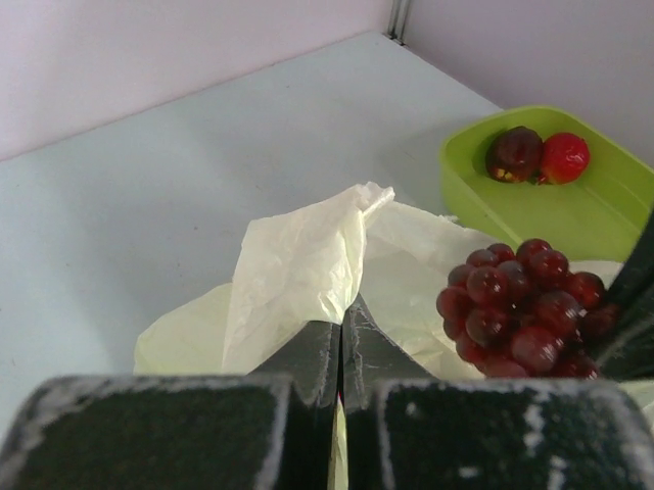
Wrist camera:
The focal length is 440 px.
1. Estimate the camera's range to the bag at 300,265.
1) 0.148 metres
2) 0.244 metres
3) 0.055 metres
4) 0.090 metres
1
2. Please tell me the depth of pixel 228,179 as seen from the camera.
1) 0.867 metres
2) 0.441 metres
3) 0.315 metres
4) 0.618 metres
4
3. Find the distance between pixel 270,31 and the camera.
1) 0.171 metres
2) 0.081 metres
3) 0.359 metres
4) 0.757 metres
4
